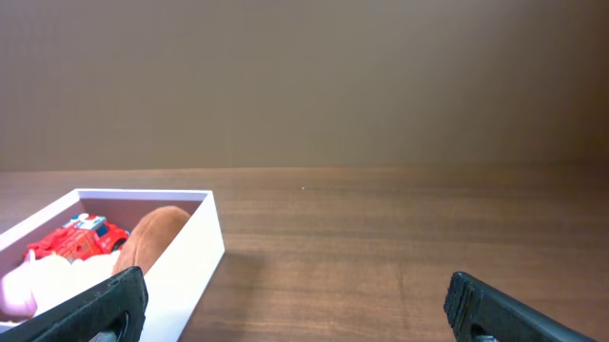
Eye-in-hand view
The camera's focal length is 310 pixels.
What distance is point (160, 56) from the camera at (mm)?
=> 563 mm
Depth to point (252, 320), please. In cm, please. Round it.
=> 30 cm
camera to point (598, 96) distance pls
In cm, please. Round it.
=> 52 cm
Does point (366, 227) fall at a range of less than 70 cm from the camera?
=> Yes
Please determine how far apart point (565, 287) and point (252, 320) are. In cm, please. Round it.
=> 33 cm
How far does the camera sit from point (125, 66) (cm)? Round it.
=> 58 cm
